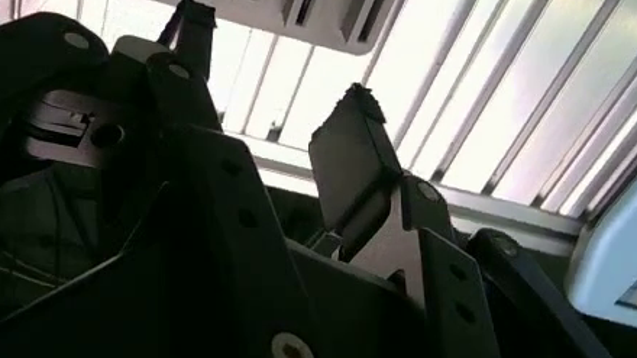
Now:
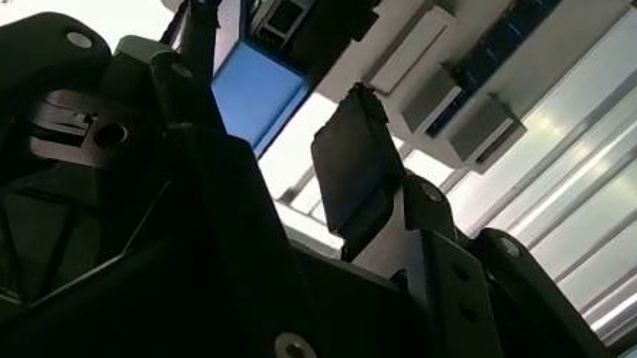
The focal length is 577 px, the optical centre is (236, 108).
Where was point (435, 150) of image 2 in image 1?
[330, 41]
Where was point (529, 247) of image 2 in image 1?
[473, 120]
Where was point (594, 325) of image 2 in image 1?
[578, 188]
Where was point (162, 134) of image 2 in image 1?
on the gripper
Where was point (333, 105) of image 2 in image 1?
[220, 21]
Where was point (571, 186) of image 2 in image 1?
[490, 46]
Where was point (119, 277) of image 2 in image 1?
on the gripper
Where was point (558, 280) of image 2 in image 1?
[519, 148]
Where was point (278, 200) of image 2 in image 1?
hidden
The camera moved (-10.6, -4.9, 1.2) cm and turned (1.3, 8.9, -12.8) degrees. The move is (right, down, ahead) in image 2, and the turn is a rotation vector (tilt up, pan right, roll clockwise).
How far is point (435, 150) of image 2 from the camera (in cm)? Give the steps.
Match in image 1: (330, 41)
Lens distortion: small
With the camera's turn undone = (330, 41) rotated by (-1.3, -8.9, 12.8) degrees = (251, 67)
Parallax in x = 251 - 435 = -184 px
Pixels from centre = 251 - 236 = 15 px
Depth = (focal length × move right - pixels from centre × move ahead) / parallax = (577 × (-10.6) - 15 × 1.2) / (-184) = (-6116.2 - 18) / (-184) = -6134.2 / (-184) = 33.3 cm
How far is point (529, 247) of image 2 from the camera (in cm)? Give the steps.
Match in image 1: (473, 120)
Lens distortion: small
With the camera's turn undone = (473, 120) rotated by (-1.3, -8.9, 12.8) degrees = (365, 172)
Parallax in x = 365 - 529 = -164 px
Pixels from centre = 365 - 236 = 129 px
Depth = (focal length × move right - pixels from centre × move ahead) / parallax = (577 × (-10.6) - 129 × 1.2) / (-164) = (-6116.2 - 154.8) / (-164) = -6271 / (-164) = 38.2 cm
